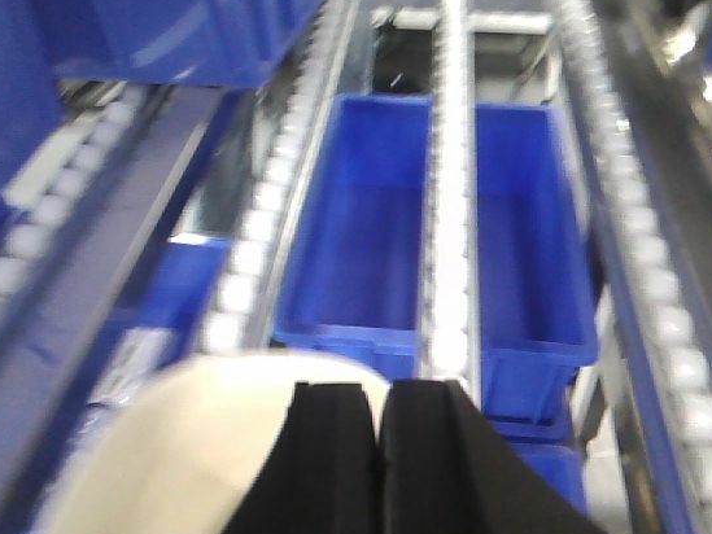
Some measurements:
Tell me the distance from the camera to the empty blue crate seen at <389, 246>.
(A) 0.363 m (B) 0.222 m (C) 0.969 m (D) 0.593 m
(C)
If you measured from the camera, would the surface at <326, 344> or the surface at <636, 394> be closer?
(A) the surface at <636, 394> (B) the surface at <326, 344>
(A)
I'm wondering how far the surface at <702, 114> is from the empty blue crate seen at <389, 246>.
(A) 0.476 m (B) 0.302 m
(A)
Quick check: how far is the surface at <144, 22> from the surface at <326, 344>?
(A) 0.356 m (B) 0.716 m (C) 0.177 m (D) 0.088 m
(A)
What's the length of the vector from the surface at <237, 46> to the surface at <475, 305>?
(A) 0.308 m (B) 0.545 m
(A)
